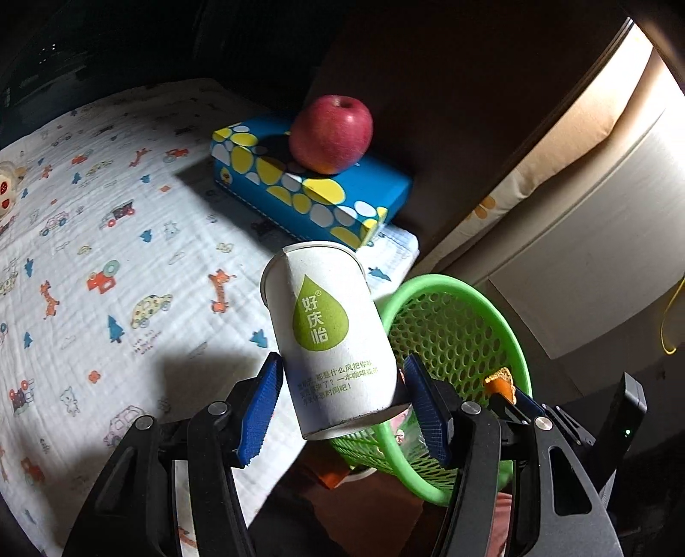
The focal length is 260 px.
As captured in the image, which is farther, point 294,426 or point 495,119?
point 495,119

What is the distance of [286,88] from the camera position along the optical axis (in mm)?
454

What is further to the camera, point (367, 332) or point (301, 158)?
point (301, 158)

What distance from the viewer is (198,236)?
10.48 inches

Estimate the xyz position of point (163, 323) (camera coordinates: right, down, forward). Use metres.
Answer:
(-0.168, 0.030, 0.207)

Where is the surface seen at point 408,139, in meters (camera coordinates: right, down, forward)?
(0.091, -0.207, 0.307)

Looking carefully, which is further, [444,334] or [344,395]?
[444,334]

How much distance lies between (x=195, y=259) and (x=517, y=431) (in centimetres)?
29.8

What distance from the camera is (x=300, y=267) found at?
0.389 feet

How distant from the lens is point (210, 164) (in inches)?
12.91

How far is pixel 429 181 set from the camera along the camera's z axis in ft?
1.09

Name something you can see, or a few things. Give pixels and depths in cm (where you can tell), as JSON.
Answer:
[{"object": "cartoon-print cloth", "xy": [107, 239]}, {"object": "green mesh basket", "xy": [454, 326]}, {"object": "white paper cup", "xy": [330, 343], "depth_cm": 10.5}, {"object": "red apple", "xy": [331, 133], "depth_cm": 21.2}]

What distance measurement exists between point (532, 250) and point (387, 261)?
16.24 inches

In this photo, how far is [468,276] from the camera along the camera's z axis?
72.2 cm

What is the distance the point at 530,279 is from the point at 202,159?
28.85 inches

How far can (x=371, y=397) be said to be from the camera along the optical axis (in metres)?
0.10

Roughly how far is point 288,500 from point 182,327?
27.4 cm

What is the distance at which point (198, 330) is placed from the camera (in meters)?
0.22
